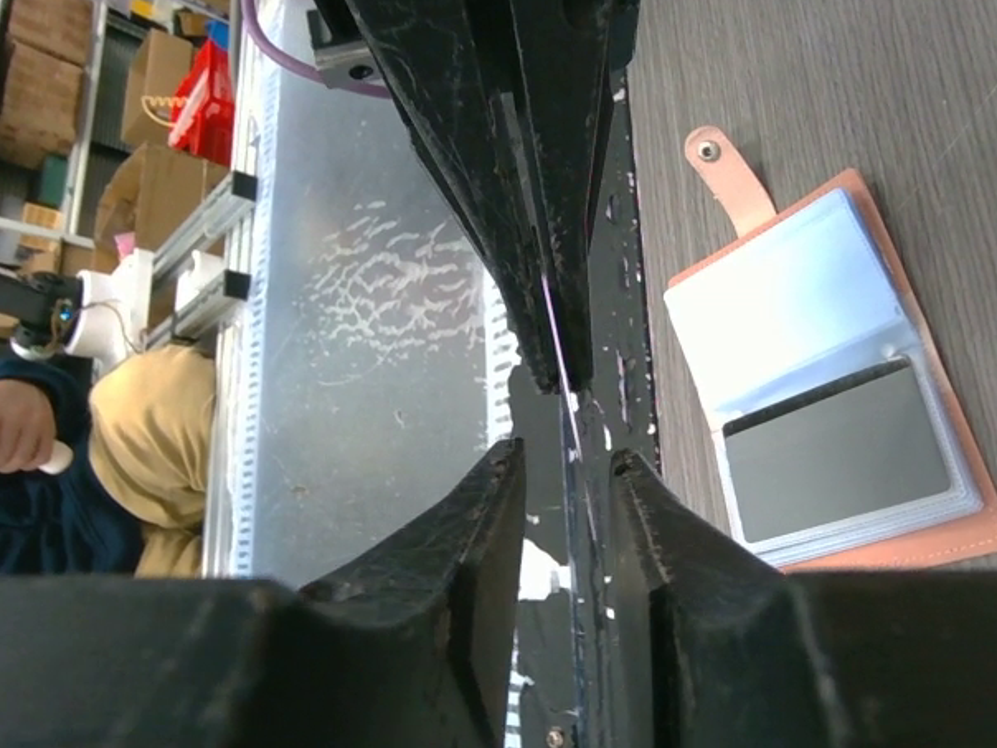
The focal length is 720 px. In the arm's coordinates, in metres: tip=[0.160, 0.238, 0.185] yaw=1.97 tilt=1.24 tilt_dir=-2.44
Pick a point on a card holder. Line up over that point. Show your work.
Card holder: at (852, 468)
Going straight down, the gripper lands at: (853, 504)
Error right in the picture ≈ 0.000 m
Error up in the picture ≈ 0.014 m
Picture right, in the arm's axes = (cos(yaw), sin(yaw)) = (cos(1.97), sin(1.97)) = (-0.389, 0.921)
Picture up, in the arm's axes = (-sin(yaw), cos(yaw)) = (-0.921, -0.389)
Move = error right × picture right + error up × picture up = 0.000 × (-0.389, 0.921) + 0.014 × (-0.921, -0.389) = (-0.013, -0.005) m
Goal = tip + move = (0.160, 0.238) + (-0.013, -0.005) = (0.147, 0.233) m
Length of the move = √((-0.013)² + (-0.005)²) = 0.014 m
Lined up to begin with (within 0.02 m)? 0.014 < 0.02, so yes
